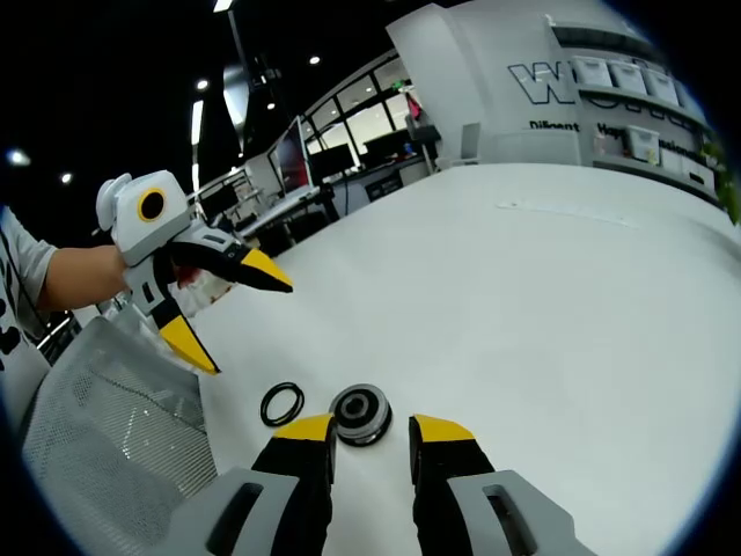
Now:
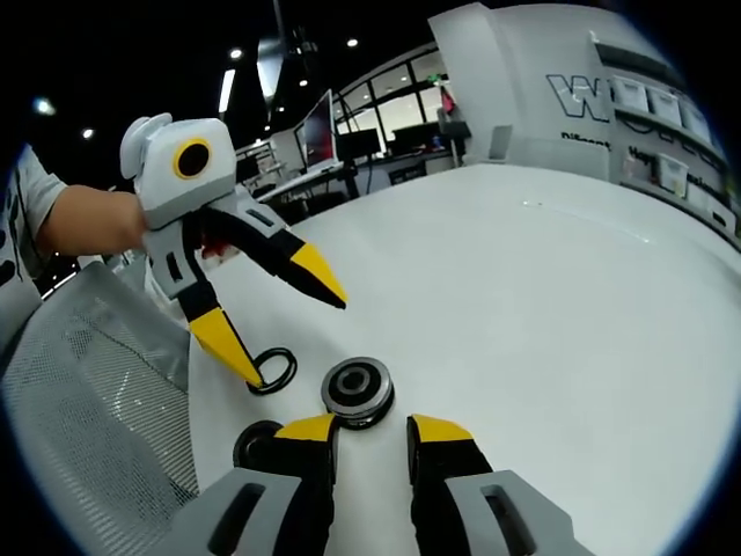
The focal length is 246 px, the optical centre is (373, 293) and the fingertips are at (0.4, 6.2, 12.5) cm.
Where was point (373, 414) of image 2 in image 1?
[373, 433]
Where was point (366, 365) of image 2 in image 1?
[365, 391]
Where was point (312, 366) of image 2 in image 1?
[316, 395]
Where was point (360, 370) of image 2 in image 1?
[360, 396]
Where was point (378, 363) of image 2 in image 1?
[374, 388]
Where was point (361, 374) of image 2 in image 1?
[361, 400]
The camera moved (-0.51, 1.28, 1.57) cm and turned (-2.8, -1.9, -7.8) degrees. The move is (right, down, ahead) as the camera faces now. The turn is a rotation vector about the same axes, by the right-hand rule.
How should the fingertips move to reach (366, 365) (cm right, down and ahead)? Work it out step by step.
Same point in image 1: (365, 391)
Lens distortion: too large to triangulate
Depth by eye ≈ 14.0 cm
Right of the camera = (x - centre x) * depth / focal length = (366 - 373) * 14.0 / 246 = -0.4 cm
Down from the camera = (y - centre y) * depth / focal length = (365 - 293) * 14.0 / 246 = 4.1 cm
Offset = (right, down, depth) - fingertips = (-0.4, 4.1, 14.0) - (0.4, 6.2, 12.5) = (-0.8, -2.1, 1.5) cm
Between the fingers? no
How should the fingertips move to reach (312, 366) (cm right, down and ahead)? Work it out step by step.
Same point in image 1: (316, 395)
Lens distortion: small
Corrected for the turn = (316, 395) rotated by (2.8, 1.9, 7.8) degrees = (313, 373)
Disparity in y = 373 - 366 = 7 px, too small to triangulate
Depth by eye ≈ 17.5 cm
Right of the camera ≈ -4.6 cm
Down from the camera ≈ 5.5 cm
Offset = (right, down, depth) - fingertips = (-4.6, 5.5, 17.5) - (0.4, 6.2, 12.5) = (-5.0, -0.7, 5.0) cm
Between the fingers? no
